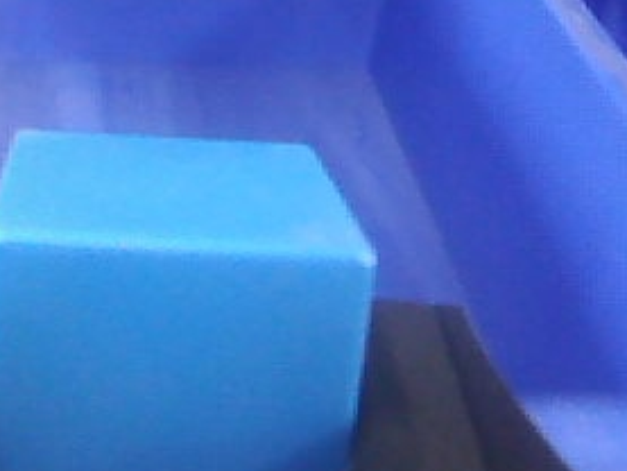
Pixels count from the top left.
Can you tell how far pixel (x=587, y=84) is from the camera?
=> 491 mm or so.
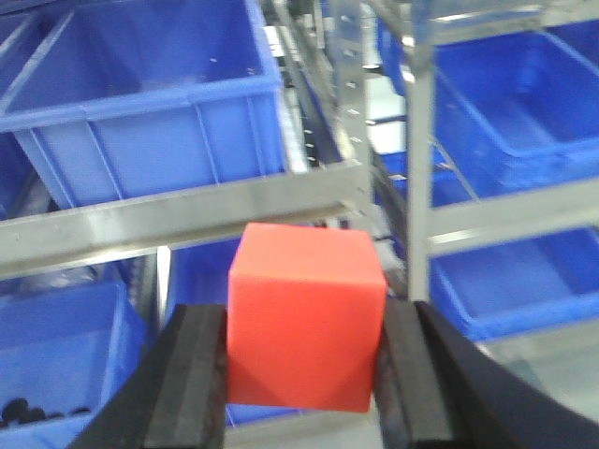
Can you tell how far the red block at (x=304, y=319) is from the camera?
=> 101 mm or so.
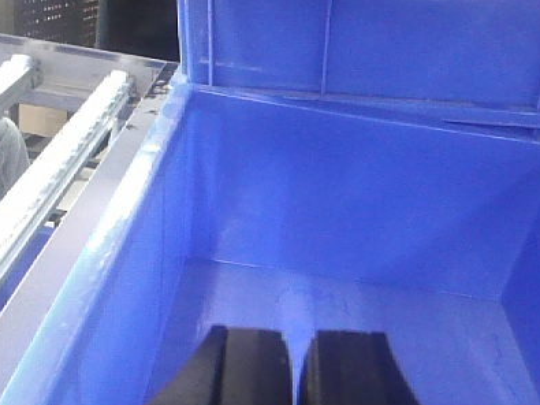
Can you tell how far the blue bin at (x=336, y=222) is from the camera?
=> 622 mm or so.
